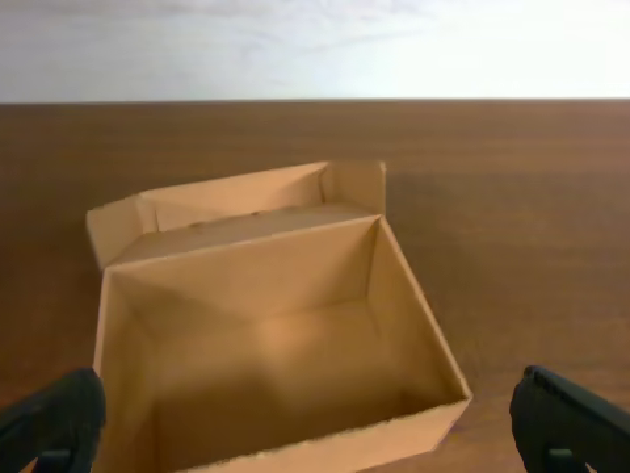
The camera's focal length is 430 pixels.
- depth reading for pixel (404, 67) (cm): 54.8
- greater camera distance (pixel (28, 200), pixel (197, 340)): pixel (28, 200)
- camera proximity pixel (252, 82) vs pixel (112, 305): pixel (112, 305)
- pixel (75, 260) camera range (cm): 40.7
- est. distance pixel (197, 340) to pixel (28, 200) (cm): 27.7
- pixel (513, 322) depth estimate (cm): 35.2
